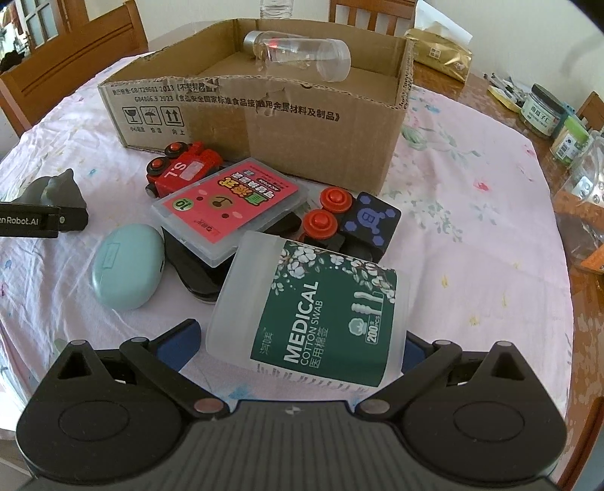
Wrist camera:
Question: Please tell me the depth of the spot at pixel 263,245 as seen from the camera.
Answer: Around 0.128 m.

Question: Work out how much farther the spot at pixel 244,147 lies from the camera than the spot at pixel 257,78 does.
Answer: Around 0.051 m.

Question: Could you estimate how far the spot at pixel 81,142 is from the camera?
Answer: Around 0.239 m.

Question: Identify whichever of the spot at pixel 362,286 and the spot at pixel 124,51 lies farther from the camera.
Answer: The spot at pixel 124,51.

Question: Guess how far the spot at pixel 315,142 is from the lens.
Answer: Around 0.167 m.

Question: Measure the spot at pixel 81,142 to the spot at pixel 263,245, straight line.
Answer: Around 0.292 m.

